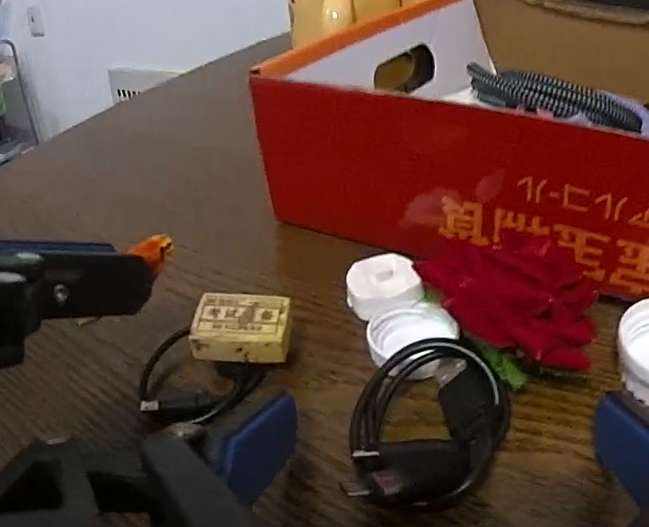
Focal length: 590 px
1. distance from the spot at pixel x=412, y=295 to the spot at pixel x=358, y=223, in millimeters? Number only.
47
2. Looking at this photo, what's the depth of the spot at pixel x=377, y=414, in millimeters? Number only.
167
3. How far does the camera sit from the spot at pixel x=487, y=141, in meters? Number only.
0.184
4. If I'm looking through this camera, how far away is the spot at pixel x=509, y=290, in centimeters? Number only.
16.4
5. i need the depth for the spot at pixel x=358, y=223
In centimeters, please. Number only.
24.3
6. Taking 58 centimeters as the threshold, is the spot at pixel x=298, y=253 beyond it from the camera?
No
